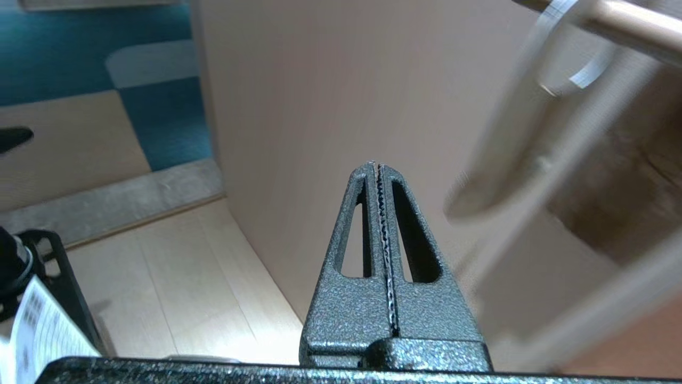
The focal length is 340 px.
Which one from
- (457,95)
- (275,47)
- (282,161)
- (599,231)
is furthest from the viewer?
(282,161)

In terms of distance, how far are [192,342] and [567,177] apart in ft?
3.341

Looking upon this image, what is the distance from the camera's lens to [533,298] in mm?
319

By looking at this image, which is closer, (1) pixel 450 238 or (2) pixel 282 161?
(1) pixel 450 238

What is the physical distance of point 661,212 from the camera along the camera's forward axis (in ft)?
0.668

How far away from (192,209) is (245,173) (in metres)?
0.431

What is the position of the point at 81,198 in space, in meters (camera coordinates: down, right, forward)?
(0.016, -0.976, 1.299)

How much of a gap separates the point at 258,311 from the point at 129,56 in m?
0.965

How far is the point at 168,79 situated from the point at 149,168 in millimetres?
388

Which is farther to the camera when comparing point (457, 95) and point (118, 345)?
point (118, 345)

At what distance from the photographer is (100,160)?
1.297 meters

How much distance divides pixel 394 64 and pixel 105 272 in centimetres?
116.5

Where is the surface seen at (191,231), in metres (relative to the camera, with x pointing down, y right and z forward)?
(0.135, -0.526, 1.225)

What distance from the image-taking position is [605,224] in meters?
0.236

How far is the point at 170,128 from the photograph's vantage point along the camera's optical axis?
1.399 metres

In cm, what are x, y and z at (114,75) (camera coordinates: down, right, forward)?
(-40.8, -77.0, 117.4)

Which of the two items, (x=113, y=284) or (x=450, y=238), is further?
(x=113, y=284)

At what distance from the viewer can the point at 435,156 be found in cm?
35.7

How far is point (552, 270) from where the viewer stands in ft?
0.948

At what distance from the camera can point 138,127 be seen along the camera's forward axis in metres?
1.312

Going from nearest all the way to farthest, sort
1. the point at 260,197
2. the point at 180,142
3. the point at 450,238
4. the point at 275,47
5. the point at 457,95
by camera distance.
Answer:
the point at 457,95
the point at 450,238
the point at 275,47
the point at 260,197
the point at 180,142

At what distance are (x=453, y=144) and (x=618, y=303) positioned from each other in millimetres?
187

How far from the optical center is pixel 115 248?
1.163 meters
